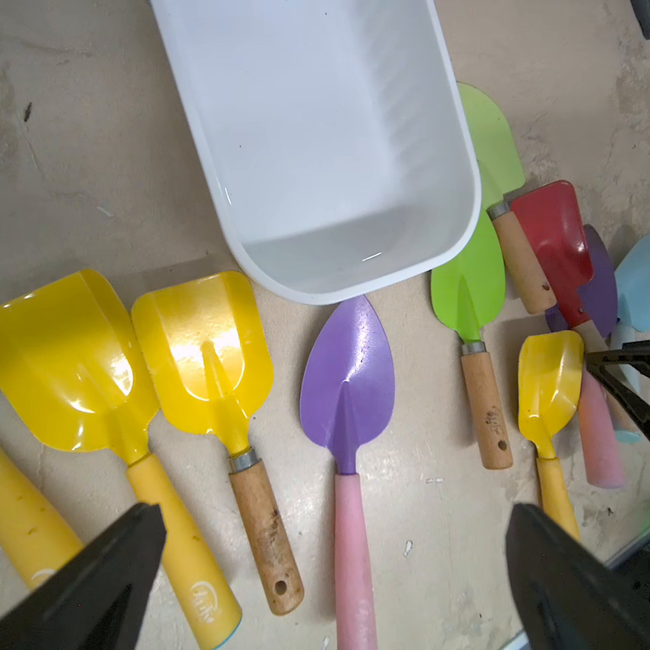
> Relative to where the hand is now, is the red shovel at (554, 236) left or right?
From what I can see, right.
> At what distance from the camera does the pink handle at (354, 558) appear? Report lengths in centimeters.
About 23.5 centimeters.
> My fingers vs the storage box at (322, 141): how far apart, left to right? Report lengths in centimeters.
My estimate is 1.0 centimeters to the left.
> Lateral offset, tool tip to the pink handle at (354, 558)? Report lengths in centimeters.
I'd say 1.2 centimeters to the right.
